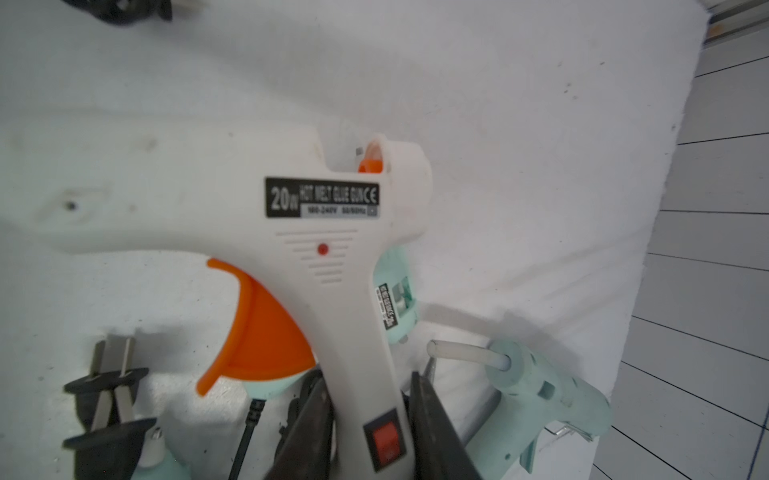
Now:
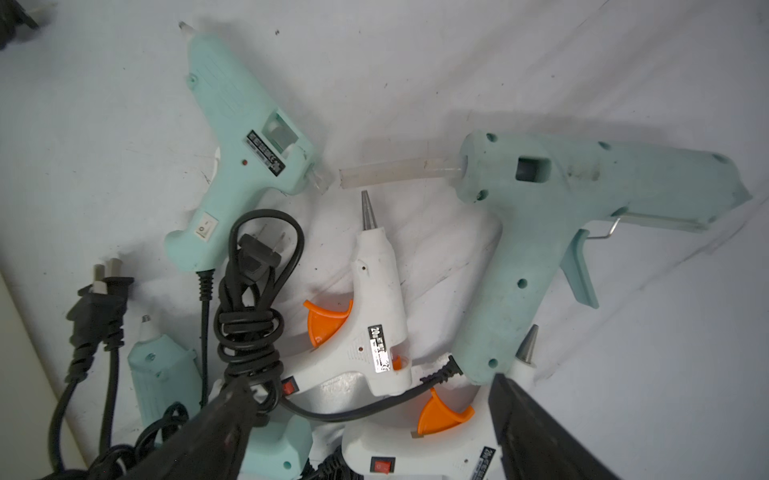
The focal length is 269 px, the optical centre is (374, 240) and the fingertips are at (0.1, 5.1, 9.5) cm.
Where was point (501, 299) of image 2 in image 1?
[491, 464]
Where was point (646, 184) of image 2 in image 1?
[584, 413]
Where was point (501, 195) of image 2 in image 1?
[523, 398]
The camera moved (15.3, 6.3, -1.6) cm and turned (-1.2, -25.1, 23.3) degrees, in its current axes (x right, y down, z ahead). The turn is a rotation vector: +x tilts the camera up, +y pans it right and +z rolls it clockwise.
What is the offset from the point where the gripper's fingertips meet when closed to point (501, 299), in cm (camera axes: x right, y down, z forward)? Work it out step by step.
Match in image 1: (491, 464)
Lens distortion: small
With the camera's turn undone = (491, 464) rotated by (1.2, 25.1, -23.3) degrees = (812, 439)
Shift in x = 812 − 501 = 311 px
Pixels from centre = 812 − 374 = 438 px
Depth = (focal length × move right − pixels from centre × move ahead) ÷ shift = (269 × 15.3 − 438 × (-1.6)) ÷ 311 = (4115.7 − (-700.8)) ÷ 311 = 4816.5 ÷ 311 = 15.5 cm
Right of the camera ≈ 7.3 cm
Down from the camera ≈ 3.2 cm
From the fingertips = (right, down, depth) − fingertips = (7.3, 3.2, 15.5) − (0.1, 5.1, 9.5) = (7.2, -1.9, 6.0) cm
Between the fingers? no
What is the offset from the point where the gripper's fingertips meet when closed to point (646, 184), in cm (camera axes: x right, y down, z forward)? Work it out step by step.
Match in image 1: (584, 413)
Lens distortion: small
With the camera's turn undone = (584, 413) rotated by (1.2, 25.1, -23.3) degrees = (1025, 335)
Shift in x = 1025 − 646 = 379 px
Pixels from centre = 1025 − 374 = 651 px
Depth = (focal length × move right − pixels from centre × move ahead) ÷ shift = (269 × 15.3 − 651 × (-1.6)) ÷ 379 = (4115.7 − (-1041.6)) ÷ 379 = 5157.3 ÷ 379 = 13.6 cm
Right of the camera = (x − centre x) × depth ÷ focal length = (646 − 374) × 13.6 ÷ 269 = 13.8 cm
Down from the camera = (y − centre y) × depth ÷ focal length = (184 − 240) × 13.6 ÷ 269 = -2.8 cm
From the fingertips = (right, down, depth) − fingertips = (13.8, -2.8, 13.6) − (0.1, 5.1, 9.5) = (13.7, -7.9, 4.1) cm
Between the fingers? no
